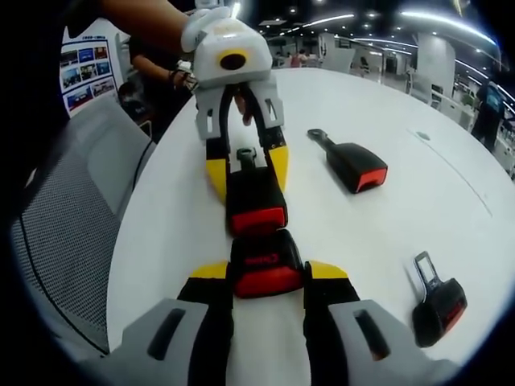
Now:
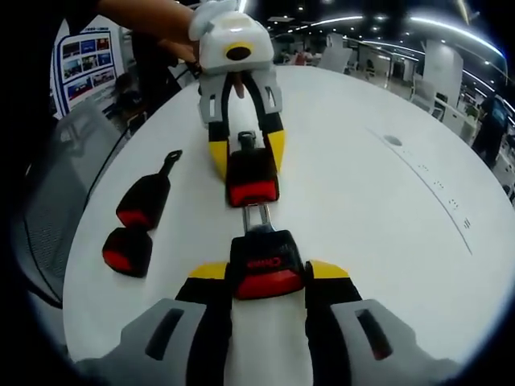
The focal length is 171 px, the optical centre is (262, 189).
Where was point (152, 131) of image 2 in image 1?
[188, 131]
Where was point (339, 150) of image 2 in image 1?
[394, 146]
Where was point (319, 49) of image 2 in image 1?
[312, 50]
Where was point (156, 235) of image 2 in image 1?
hidden
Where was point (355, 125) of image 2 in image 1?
[390, 123]
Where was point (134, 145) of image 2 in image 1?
[171, 146]
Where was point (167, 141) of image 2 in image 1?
hidden
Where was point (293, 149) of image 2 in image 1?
[364, 145]
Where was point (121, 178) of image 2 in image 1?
[174, 181]
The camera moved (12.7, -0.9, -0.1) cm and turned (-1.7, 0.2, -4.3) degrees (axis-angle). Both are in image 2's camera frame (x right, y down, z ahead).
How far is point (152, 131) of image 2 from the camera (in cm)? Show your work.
Match in image 1: (188, 131)
Lens distortion: too large to triangulate
Depth by eye ≈ 37.3 cm
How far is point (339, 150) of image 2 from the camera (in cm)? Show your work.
Match in image 1: (394, 146)
Lens distortion: too large to triangulate
Depth by eye ≈ 23.0 cm
